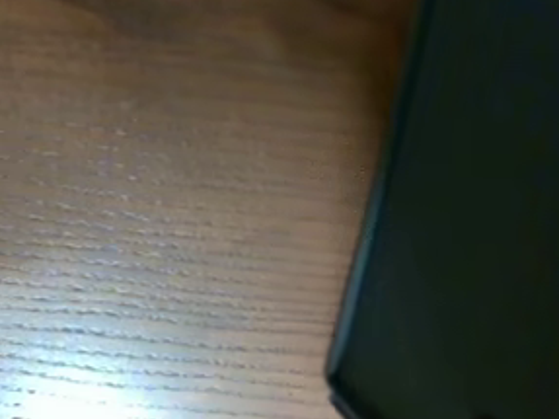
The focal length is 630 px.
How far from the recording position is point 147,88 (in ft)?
0.526

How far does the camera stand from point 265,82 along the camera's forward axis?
0.170 m

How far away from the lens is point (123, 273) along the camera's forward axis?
16.6 centimetres

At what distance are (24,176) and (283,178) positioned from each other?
6.9 centimetres

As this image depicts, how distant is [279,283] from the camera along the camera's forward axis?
0.180 metres

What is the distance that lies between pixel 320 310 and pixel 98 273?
0.209 ft

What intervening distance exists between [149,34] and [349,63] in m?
0.054

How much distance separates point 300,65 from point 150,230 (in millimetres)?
59

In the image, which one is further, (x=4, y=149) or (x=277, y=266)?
(x=277, y=266)

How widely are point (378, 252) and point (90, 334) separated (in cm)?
8.0

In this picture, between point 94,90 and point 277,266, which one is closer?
point 94,90

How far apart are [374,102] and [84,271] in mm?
91

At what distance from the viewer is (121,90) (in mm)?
159

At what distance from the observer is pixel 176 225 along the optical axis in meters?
0.168

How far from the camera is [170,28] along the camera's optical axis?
16.0cm

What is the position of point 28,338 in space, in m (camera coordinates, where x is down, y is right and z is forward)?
(0.035, -0.067, 0.160)

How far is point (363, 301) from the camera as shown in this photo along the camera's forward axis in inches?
7.02

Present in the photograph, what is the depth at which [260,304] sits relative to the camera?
0.179m

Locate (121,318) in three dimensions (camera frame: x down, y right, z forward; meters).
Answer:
(0.030, -0.043, 0.168)

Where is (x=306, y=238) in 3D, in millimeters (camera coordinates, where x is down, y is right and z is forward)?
(8, 7, 180)
